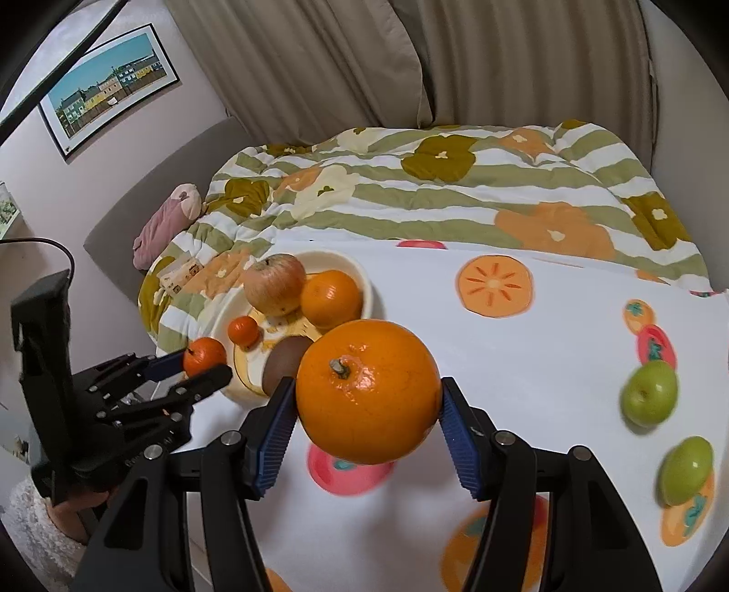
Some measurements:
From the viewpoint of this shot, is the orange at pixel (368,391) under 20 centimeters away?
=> yes
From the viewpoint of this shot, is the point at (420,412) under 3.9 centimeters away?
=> no
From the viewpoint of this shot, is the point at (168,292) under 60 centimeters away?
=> no
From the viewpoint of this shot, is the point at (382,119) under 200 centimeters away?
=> yes
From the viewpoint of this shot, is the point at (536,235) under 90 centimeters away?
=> yes
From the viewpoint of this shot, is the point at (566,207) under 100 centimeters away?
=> yes
